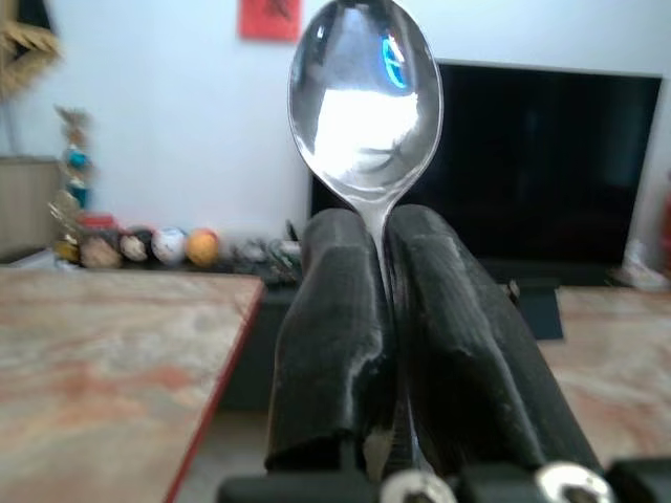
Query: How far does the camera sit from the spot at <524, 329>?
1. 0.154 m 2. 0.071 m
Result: 2.
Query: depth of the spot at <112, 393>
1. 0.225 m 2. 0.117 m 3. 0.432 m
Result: 3.
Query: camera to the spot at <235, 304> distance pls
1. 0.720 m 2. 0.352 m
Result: 1.
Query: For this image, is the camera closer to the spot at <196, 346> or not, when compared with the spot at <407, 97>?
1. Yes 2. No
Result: 2.
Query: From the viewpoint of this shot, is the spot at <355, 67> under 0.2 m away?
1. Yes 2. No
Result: 1.
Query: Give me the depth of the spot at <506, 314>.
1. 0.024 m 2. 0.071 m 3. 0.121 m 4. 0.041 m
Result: 2.
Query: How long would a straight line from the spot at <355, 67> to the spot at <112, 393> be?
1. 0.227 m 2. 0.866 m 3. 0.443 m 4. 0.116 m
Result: 3.
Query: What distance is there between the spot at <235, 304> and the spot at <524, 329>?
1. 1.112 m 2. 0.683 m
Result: 2.
